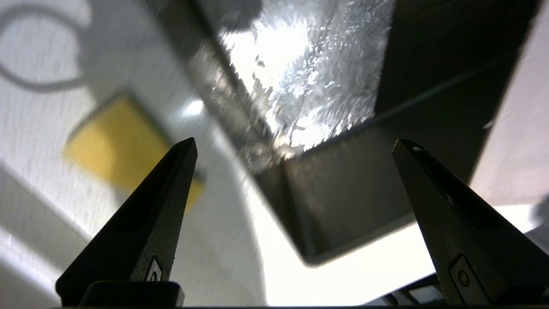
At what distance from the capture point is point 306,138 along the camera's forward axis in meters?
0.48

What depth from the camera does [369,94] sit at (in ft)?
1.51

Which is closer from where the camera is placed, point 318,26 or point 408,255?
point 408,255

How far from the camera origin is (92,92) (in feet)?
0.70

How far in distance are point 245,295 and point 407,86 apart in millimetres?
404

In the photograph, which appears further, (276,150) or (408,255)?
(276,150)

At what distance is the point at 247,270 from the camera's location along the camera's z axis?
0.32 m

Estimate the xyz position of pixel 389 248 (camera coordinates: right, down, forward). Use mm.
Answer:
(132, 104, 319)

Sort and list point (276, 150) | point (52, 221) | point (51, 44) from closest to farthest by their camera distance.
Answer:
point (51, 44)
point (52, 221)
point (276, 150)

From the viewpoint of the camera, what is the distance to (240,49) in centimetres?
39.8

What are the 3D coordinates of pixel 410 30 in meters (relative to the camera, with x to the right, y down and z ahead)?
(0.208, -0.196, 0.423)

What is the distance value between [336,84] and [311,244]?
25.2 cm

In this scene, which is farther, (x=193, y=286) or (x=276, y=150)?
(x=276, y=150)

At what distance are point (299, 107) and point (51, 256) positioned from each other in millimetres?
362

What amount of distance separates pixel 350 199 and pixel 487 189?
0.15 meters

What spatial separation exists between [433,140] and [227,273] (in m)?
0.33

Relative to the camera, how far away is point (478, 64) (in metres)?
0.46

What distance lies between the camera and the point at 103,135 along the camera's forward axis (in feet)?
0.76

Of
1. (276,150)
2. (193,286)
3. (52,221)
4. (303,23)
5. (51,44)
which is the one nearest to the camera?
(51,44)

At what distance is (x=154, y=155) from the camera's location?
24.4 centimetres

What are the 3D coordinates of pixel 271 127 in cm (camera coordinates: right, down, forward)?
(-0.5, -5.1, 45.8)

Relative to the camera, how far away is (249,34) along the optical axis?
39.2cm

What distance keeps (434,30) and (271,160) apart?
0.32 meters
